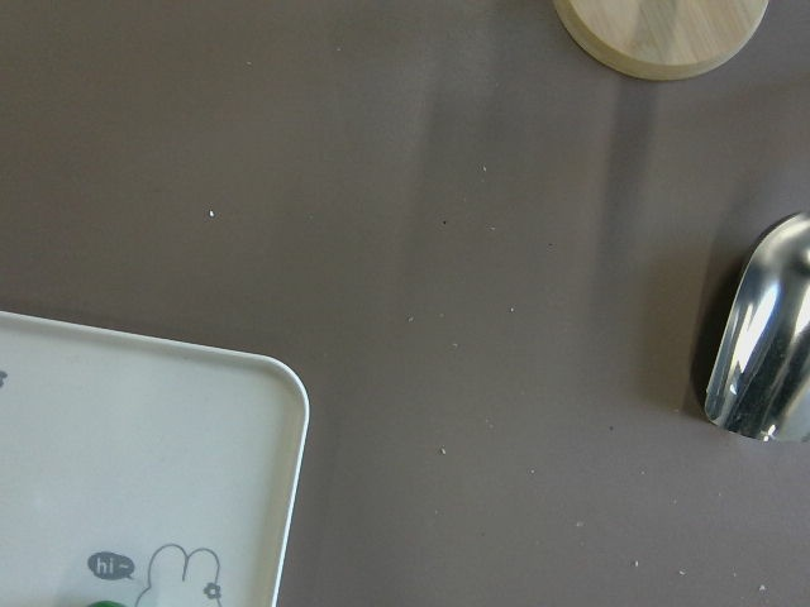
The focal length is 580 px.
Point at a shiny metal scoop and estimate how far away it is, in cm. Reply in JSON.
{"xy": [766, 335], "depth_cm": 35.6}
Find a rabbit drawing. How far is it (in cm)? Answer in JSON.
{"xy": [176, 572], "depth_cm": 35.5}
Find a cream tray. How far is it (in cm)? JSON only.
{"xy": [153, 430], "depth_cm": 36.2}
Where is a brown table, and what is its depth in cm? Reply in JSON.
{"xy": [444, 190], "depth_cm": 38.0}
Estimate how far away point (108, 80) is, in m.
0.380
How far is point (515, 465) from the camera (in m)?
0.367
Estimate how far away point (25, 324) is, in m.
0.364
